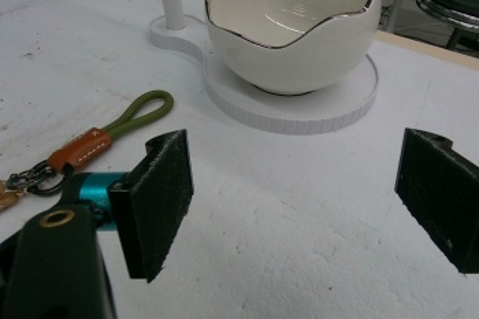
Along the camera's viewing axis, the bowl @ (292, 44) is 190 mm out.
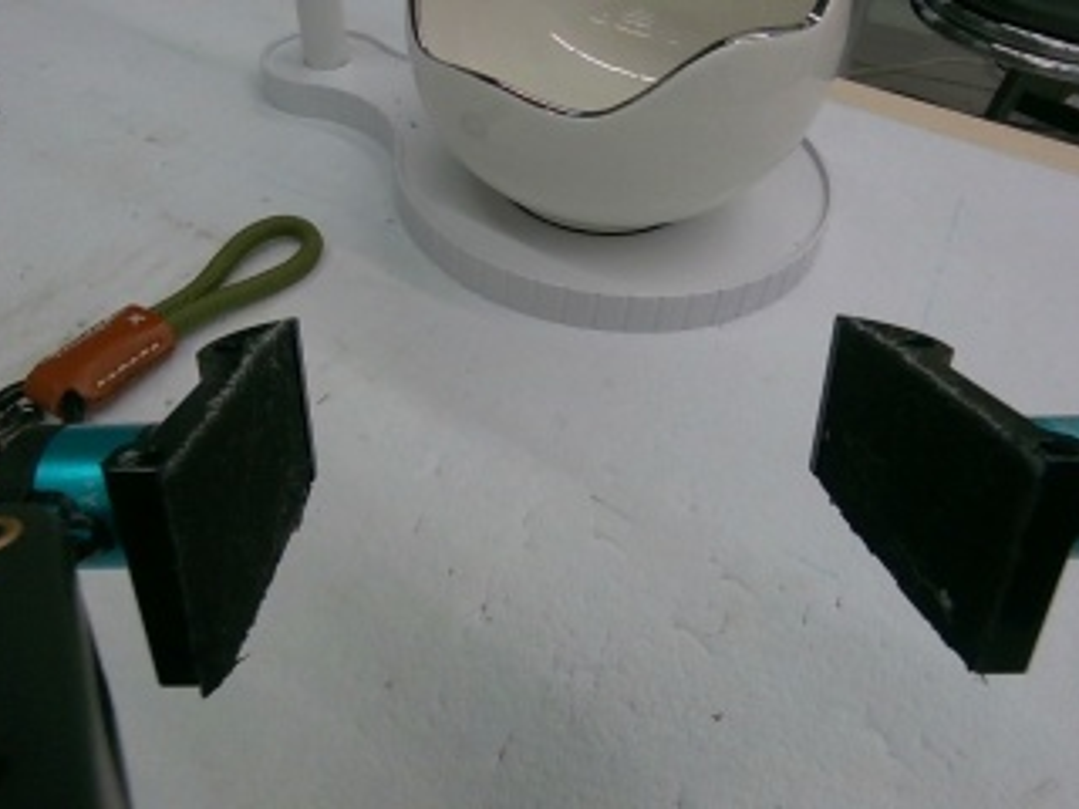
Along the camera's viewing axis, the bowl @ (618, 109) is 188 mm out.
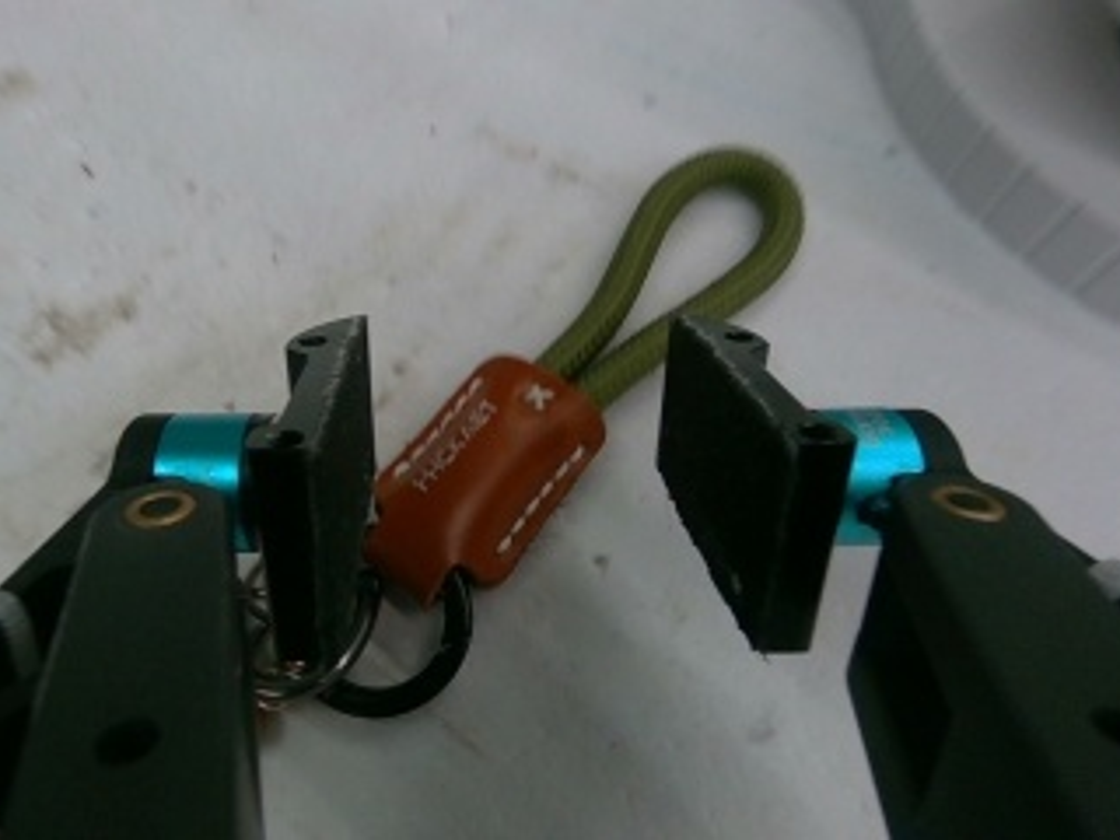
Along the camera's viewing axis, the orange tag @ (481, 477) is 110 mm out.
